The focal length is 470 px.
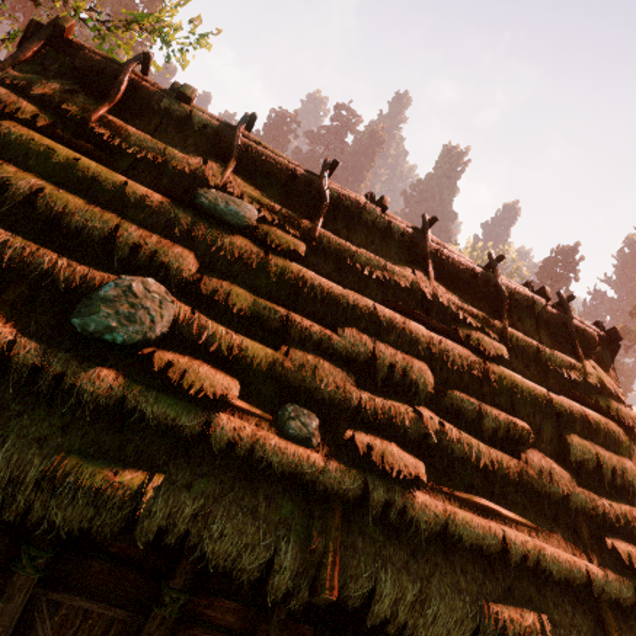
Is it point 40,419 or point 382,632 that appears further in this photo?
point 382,632

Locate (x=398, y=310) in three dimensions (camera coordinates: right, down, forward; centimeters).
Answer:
(131, -14, 771)

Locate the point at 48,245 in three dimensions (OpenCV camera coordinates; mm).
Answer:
(-3138, -858, 5304)

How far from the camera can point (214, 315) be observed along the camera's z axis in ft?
19.5

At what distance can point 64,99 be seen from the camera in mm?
6372

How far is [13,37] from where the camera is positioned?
13086 millimetres

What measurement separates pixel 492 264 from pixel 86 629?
8612mm

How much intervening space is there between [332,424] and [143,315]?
2662mm

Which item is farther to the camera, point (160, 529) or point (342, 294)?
point (342, 294)

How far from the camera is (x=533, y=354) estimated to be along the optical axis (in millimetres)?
8929

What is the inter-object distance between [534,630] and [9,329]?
21.5ft

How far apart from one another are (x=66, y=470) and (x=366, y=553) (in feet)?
10.4

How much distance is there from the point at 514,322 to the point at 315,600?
6.41m

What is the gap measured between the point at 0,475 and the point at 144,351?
5.35 ft

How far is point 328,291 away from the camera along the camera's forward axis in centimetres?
693

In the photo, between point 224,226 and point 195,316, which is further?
point 224,226

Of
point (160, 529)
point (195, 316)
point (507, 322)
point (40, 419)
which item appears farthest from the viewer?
point (507, 322)

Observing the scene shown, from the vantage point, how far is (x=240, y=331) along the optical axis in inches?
237

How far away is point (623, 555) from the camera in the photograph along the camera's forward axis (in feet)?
22.7

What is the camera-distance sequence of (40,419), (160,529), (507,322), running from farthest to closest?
(507,322) → (160,529) → (40,419)

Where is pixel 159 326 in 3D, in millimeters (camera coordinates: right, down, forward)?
(-1786, 84, 5219)

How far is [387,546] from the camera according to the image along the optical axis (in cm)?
545

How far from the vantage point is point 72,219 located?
5460 mm
